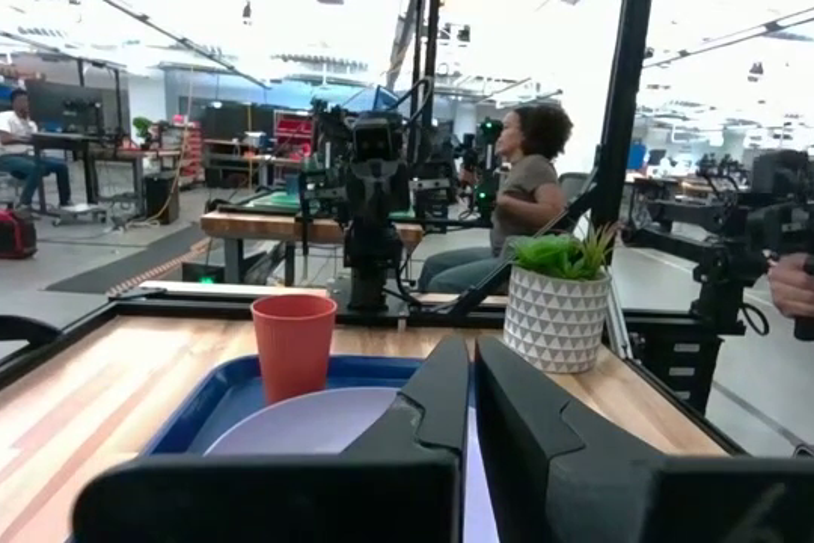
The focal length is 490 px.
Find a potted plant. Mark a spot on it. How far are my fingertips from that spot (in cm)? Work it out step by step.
Where the fingertips would meet: at (482, 361), depth ≈ 11.0 cm
Potted plant: at (560, 287), depth ≈ 59.1 cm
Forward = object depth - fingertip depth = 59.1 - 11.0 = 48.1 cm
Right of the fingertips ≈ 13.8 cm
Down from the fingertips ≈ -0.5 cm
Straight-line distance = sqrt(forward^2 + right^2 + down^2) = sqrt(48.1^2 + 13.8^2 + (-0.5)^2) = 50.0 cm
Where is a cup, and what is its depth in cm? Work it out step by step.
Pixel: (294, 347)
Edges: (257, 352), (331, 341)
Apparent span = sqrt((331 - 257)^2 + (352 - 341)^2) = 75 px
Real span ≈ 6.8 cm
Distance = focal length * real span / apparent span = 490 * 6.8 / 75 = 44.4 cm
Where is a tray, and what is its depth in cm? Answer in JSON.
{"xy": [225, 398], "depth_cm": 50.0}
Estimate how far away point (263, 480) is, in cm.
3.5
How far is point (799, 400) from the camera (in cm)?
258.4
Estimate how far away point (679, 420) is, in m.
0.528
